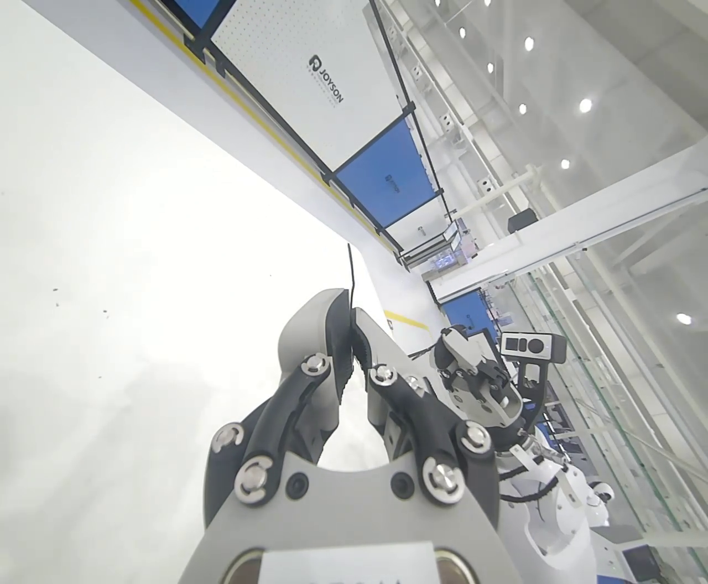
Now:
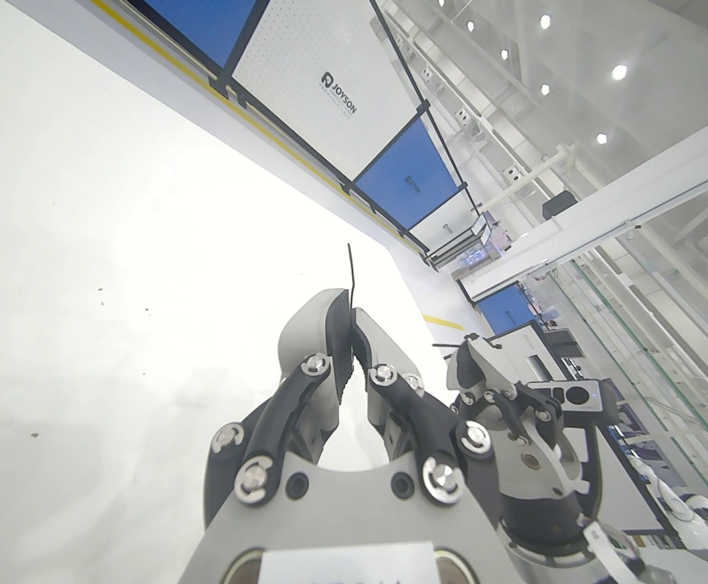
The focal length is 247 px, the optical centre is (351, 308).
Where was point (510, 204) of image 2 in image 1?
[481, 214]
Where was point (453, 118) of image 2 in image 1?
[437, 122]
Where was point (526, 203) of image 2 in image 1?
[495, 214]
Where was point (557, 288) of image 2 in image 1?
[514, 297]
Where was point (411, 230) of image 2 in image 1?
[388, 228]
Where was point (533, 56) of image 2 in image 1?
[516, 74]
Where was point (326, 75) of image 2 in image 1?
[314, 58]
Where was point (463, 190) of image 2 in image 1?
[439, 196]
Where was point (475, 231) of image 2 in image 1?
[447, 237]
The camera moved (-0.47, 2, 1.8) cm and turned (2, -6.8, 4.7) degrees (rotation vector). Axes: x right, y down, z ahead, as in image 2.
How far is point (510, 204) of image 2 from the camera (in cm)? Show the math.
Match in image 1: (481, 214)
Lens distortion: small
Without the rotation = (481, 214) rotated by (-2, 6.8, -4.7) degrees = (510, 205)
Parallax in y = 205 - 204 = 1 px, too small to triangulate
Estimated depth ≈ 427.9 cm
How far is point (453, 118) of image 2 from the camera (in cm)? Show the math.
Match in image 1: (437, 122)
Lens distortion: small
Without the rotation = (437, 122) rotated by (-2, 6.8, -4.7) degrees = (453, 119)
Parallax in y = 119 - 118 = 1 px, too small to triangulate
Estimated depth ≈ 445.9 cm
